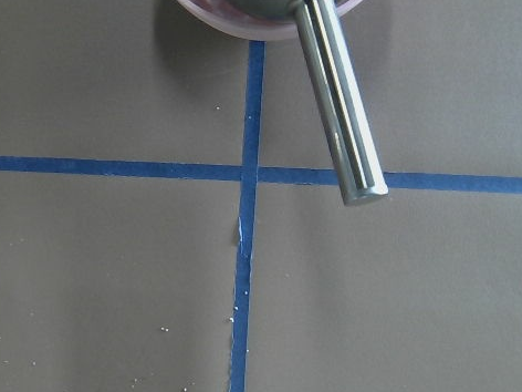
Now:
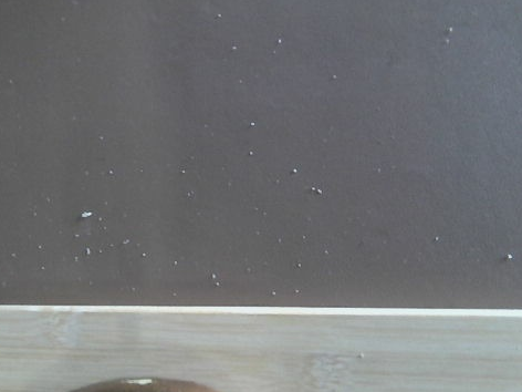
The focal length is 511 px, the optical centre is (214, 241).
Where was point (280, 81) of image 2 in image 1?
[31, 389]
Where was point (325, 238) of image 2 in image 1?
out of view
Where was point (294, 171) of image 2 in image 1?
out of view
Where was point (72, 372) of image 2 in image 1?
out of view
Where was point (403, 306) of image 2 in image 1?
out of view
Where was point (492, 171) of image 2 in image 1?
out of view
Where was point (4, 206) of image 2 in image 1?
out of view
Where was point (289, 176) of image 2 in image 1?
out of view
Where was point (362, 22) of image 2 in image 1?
[85, 362]
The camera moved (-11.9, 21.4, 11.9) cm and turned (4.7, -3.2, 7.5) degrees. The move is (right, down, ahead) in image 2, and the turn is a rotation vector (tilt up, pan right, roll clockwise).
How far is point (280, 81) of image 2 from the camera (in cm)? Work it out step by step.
Match in image 1: (31, 389)
Lens distortion: small
With the camera's turn undone = (31, 389) rotated by (-4.7, 3.2, -7.5) degrees = (81, 454)
Shift in y = 454 - 81 = 373 px
Pixels from centre = 454 - 241 = 213 px
Depth = (focal length * move down - pixels from centre * move ahead) / shift = (511 * 21.4 - 213 * 11.9) / 373 = (10935.4 - 2534.7) / 373 = 8400.7 / 373 = 22.5 cm
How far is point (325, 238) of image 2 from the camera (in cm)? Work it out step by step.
Match in image 1: out of view, so can't triangulate
Estimated depth: about 22.0 cm
